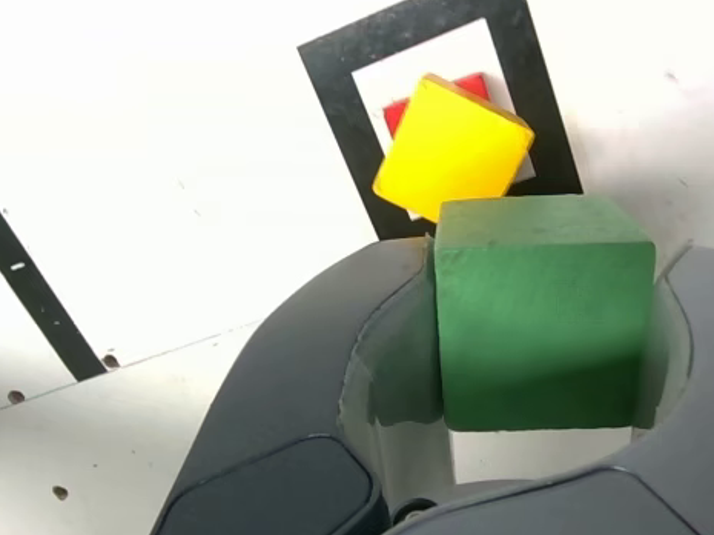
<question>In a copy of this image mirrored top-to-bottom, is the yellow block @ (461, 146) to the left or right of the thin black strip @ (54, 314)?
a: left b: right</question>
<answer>b: right</answer>
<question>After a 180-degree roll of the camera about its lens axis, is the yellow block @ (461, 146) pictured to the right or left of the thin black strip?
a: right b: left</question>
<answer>b: left</answer>
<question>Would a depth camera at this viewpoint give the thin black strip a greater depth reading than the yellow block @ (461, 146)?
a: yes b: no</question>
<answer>a: yes</answer>
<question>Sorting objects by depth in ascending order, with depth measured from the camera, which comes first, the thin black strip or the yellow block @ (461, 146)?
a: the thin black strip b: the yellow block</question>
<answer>b: the yellow block</answer>
